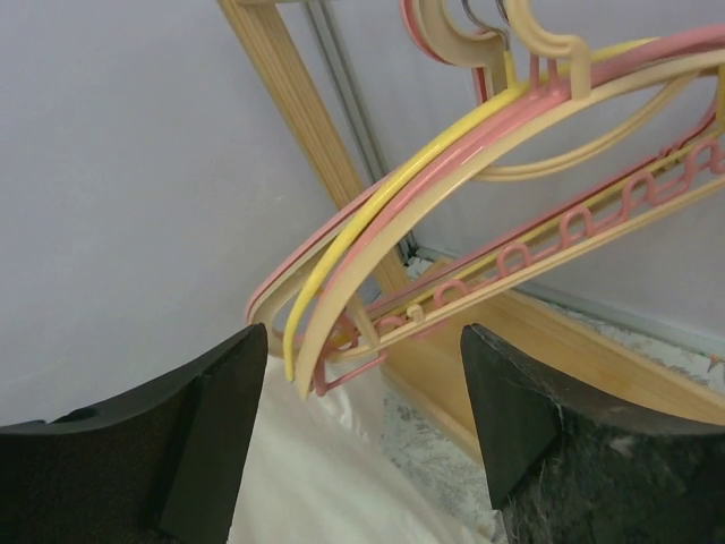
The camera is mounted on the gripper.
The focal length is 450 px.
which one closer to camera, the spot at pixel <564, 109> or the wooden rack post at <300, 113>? The spot at pixel <564, 109>
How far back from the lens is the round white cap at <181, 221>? Round white cap not visible
